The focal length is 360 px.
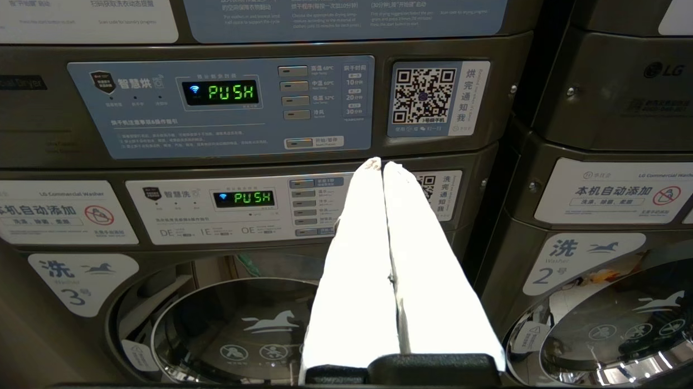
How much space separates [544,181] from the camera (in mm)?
486

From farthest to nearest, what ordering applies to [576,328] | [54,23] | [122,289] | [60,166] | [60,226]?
[576,328]
[122,289]
[60,226]
[60,166]
[54,23]

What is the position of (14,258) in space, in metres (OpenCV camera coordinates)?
(-0.471, 0.091, 0.517)

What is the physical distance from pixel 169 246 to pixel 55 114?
20.0cm

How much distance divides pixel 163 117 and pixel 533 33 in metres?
0.392

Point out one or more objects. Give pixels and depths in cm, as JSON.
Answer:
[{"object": "control panel", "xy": [220, 108], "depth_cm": 36.7}]

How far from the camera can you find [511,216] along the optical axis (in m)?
0.545

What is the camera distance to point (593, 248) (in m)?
0.547

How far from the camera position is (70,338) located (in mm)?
638

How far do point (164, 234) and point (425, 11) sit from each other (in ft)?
1.322

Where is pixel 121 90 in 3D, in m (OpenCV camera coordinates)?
(-0.217, -0.100, 0.351)

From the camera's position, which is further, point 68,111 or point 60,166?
point 60,166

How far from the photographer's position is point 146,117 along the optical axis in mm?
369

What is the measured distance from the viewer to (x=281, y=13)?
317 millimetres

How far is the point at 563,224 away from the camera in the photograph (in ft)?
1.692

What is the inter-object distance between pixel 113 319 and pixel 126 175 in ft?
1.081

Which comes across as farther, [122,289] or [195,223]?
[122,289]

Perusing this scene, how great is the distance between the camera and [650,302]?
2.217 ft
